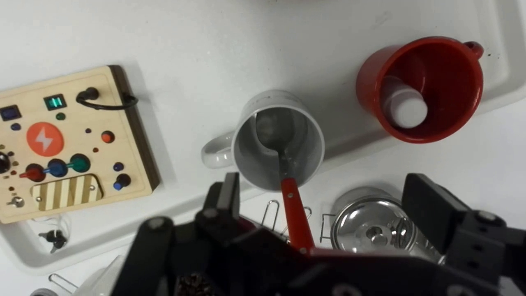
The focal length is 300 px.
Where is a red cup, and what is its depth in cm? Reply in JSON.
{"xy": [435, 90], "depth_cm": 31.0}
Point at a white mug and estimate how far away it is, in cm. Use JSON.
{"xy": [217, 154], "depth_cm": 27.5}
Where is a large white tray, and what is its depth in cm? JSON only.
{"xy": [184, 54], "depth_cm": 33.4}
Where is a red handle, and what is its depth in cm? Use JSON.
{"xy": [295, 213], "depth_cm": 22.8}
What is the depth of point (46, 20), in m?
0.327
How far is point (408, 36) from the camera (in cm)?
32.2
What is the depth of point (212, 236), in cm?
10.6
